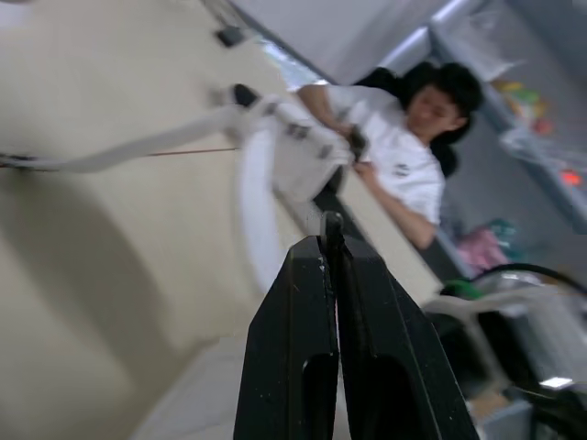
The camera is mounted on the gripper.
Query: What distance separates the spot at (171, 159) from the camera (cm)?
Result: About 24.9 cm from the camera.
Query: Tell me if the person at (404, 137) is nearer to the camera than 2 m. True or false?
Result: true
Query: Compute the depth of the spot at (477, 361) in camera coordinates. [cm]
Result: Maybe 19.7 cm.
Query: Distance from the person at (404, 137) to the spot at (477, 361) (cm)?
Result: Close to 107.5 cm.
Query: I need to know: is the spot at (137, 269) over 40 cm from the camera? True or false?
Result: false
